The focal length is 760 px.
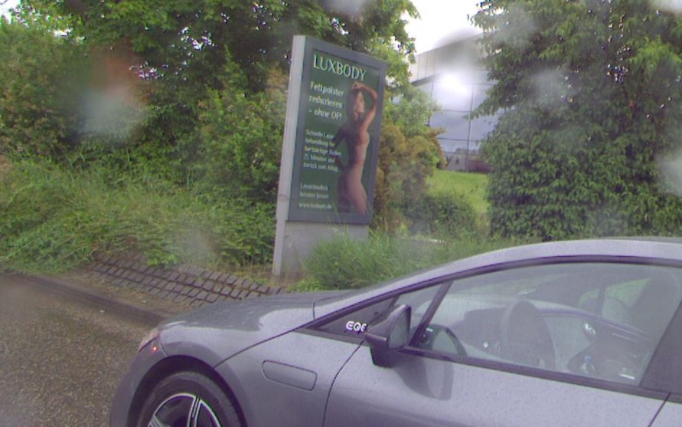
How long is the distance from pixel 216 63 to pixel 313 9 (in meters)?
1.67

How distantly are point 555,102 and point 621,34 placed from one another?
3.24 ft

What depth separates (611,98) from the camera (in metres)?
6.99

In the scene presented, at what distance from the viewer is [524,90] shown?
7637 mm

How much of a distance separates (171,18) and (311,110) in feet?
12.6

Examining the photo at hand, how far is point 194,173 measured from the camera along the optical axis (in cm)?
1099

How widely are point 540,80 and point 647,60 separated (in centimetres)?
210

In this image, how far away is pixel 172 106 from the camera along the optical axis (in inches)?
447

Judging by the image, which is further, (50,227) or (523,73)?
(50,227)

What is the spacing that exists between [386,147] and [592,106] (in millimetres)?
4042

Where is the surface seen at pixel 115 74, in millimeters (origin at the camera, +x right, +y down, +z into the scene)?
(-3214, -1962, 11911)

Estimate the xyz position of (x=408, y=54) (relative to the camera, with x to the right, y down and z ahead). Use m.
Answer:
(2.23, -5.02, 24.70)

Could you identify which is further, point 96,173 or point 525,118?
point 96,173

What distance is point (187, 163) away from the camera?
11.8m

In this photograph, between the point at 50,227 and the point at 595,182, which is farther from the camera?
the point at 50,227

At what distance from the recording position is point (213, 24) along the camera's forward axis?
11.5 meters

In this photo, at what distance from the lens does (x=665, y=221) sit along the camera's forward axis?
694 cm

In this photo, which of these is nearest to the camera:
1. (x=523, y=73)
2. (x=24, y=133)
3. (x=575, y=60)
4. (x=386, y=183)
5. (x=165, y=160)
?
(x=575, y=60)

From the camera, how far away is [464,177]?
50.1 meters

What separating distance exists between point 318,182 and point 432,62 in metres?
53.4

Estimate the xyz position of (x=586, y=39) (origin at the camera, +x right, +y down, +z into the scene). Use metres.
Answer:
(2.19, -1.50, 6.48)

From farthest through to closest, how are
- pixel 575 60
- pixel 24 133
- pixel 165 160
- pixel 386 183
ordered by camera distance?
pixel 24 133, pixel 165 160, pixel 386 183, pixel 575 60

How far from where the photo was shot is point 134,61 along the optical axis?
11823mm
